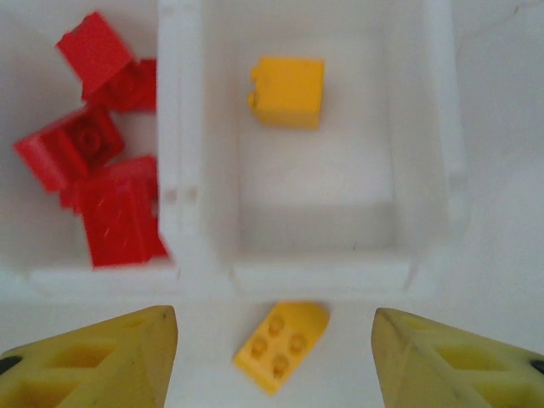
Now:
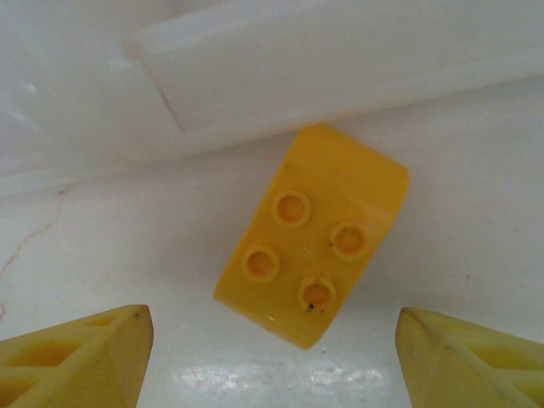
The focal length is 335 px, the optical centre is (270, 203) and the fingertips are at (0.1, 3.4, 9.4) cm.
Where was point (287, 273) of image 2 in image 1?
[268, 357]
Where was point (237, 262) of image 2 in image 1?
[246, 351]
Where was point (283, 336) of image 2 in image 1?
[262, 386]
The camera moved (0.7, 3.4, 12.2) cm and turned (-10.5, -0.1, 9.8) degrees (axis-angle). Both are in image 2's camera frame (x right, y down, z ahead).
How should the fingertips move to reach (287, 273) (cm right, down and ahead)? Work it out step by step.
Same point in image 1: (268, 357)
Lens distortion: small, but the parallax is too slight for a reliable depth
Depth ≈ 8.7 cm
Right of the camera = (x − centre x) × depth ÷ focal length = (287 − 270) × 8.7 ÷ 335 = 0.4 cm
Down from the camera = (y − centre y) × depth ÷ focal length = (273 − 203) × 8.7 ÷ 335 = 1.8 cm
From the fingertips = (right, down, depth) − fingertips = (0.4, 1.8, 8.7) − (0.1, 3.4, 9.4) = (0.3, -1.6, -0.7) cm
Between the fingers? maybe
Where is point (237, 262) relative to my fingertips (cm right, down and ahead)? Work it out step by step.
Same point in image 1: (246, 351)
Lens distortion: small
With the camera's turn undone = (246, 351) rotated by (10.5, 0.1, -9.8) degrees = (267, 284)
Shift in x = 267 − 237 = 30 px
Pixels from centre = 267 − 270 = -3 px
Depth = (focal length × move right − pixels from centre × move ahead) ÷ shift = (335 × 0.7 − (-3) × 12.2) ÷ 30 = (234.5 − (-36.6)) ÷ 30 = 271.1 ÷ 30 = 9.0 cm
Right of the camera = (x − centre x) × depth ÷ focal length = (237 − 270) × 9.0 ÷ 335 = -0.9 cm
Down from the camera = (y − centre y) × depth ÷ focal length = (262 − 203) × 9.0 ÷ 335 = 1.6 cm
From the fingertips = (right, down, depth) − fingertips = (-0.9, 1.6, 9.0) − (0.1, 3.4, 9.4) = (-1.0, -1.8, -0.4) cm
Between the fingers? maybe
